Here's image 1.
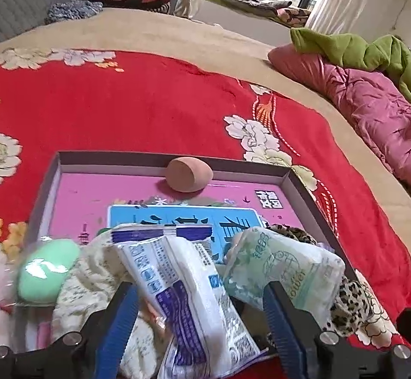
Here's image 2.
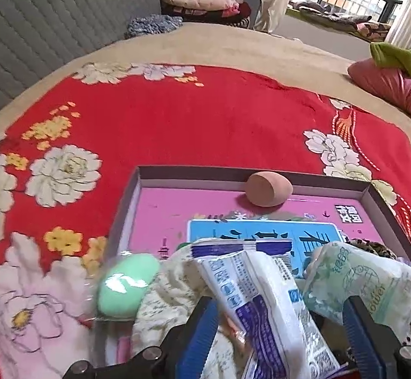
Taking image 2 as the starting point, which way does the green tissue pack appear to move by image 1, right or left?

left

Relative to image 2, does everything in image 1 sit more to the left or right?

left

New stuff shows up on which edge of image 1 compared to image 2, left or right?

right

